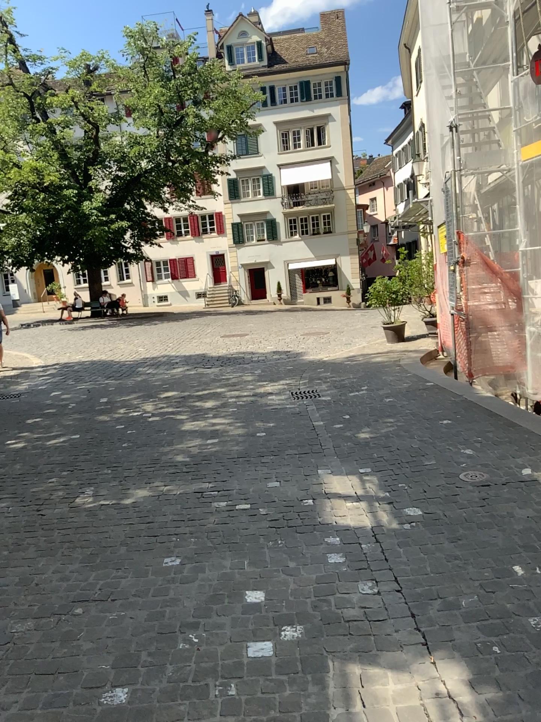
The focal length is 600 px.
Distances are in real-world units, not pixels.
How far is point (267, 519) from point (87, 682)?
1.63m

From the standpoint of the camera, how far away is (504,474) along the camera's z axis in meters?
4.10

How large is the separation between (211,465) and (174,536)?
4.32 ft

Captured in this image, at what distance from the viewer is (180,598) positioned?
9.41ft

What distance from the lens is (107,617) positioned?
2.74 meters

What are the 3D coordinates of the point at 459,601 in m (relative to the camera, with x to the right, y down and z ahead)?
(0.83, 1.06, 2.65)

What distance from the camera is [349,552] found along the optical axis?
127 inches

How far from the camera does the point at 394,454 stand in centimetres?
476

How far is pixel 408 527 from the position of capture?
3.46m

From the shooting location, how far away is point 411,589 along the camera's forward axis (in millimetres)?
2785

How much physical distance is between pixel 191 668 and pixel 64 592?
0.99m

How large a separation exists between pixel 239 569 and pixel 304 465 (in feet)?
5.54

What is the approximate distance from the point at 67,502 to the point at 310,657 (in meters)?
2.50

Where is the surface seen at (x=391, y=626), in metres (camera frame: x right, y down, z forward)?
(0.50, 1.12, 2.52)

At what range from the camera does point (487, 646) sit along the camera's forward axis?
2334mm

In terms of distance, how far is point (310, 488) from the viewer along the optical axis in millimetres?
4242

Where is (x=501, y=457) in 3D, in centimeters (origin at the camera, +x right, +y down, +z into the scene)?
(169, 72, 442)
